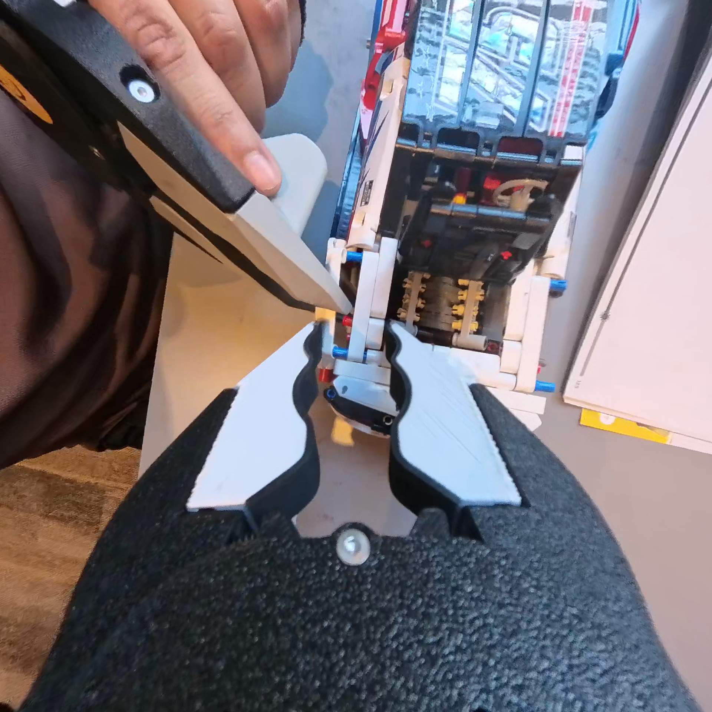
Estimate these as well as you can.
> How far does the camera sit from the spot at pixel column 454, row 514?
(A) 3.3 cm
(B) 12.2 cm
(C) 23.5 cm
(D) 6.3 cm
D
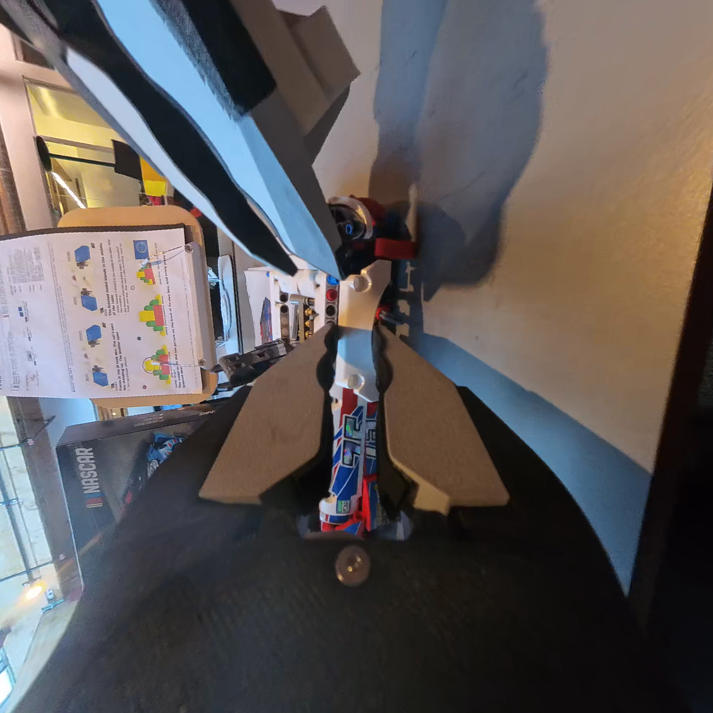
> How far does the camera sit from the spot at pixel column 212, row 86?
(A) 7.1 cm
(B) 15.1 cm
A
